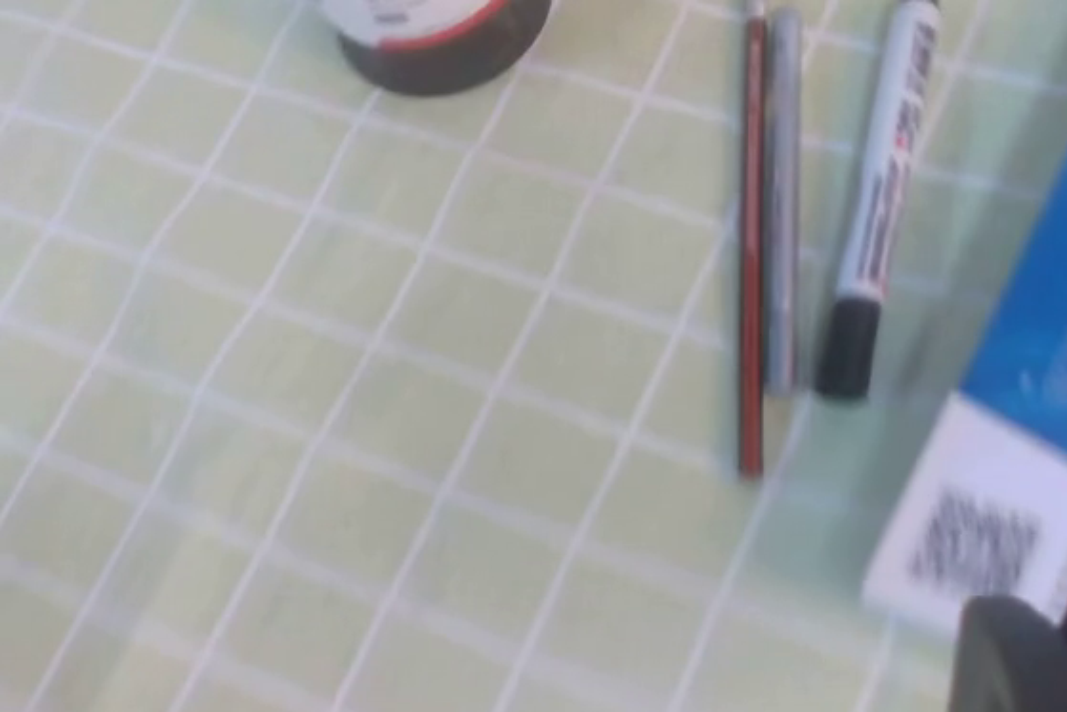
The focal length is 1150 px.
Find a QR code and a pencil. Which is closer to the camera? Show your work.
QR code: pixel (978, 544), depth ≈ 30.2 cm
Pencil: pixel (756, 142), depth ≈ 38.5 cm
Compare the depths: 30.2 < 38.5
Closer to the camera: QR code
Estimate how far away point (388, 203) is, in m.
0.41
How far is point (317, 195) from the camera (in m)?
0.42
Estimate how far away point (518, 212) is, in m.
0.40
